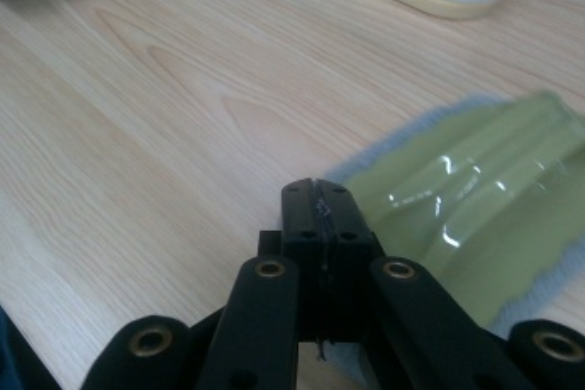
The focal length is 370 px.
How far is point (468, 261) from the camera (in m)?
0.130
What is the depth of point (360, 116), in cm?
18.1
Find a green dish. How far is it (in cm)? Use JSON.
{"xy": [492, 212], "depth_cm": 13.5}
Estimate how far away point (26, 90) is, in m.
0.186
